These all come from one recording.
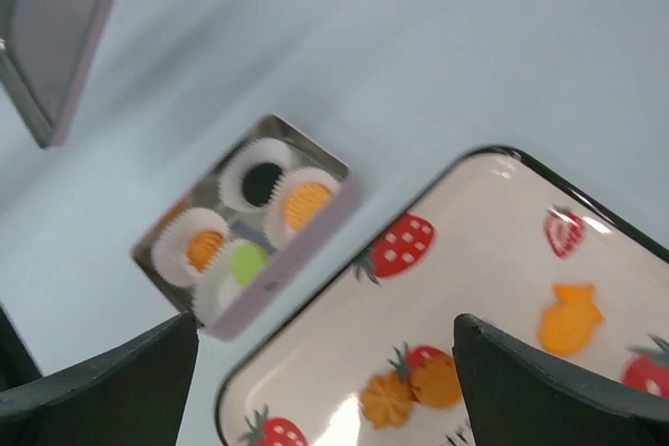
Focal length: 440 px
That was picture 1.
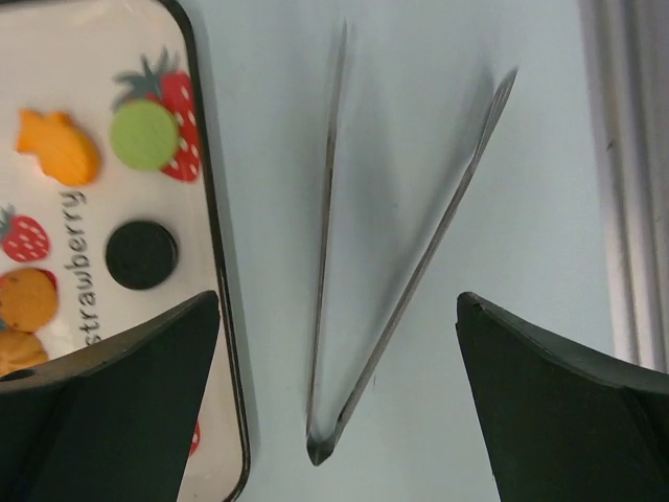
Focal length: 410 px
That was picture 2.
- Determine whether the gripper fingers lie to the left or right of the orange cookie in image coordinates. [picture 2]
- right
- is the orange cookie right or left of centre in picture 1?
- right
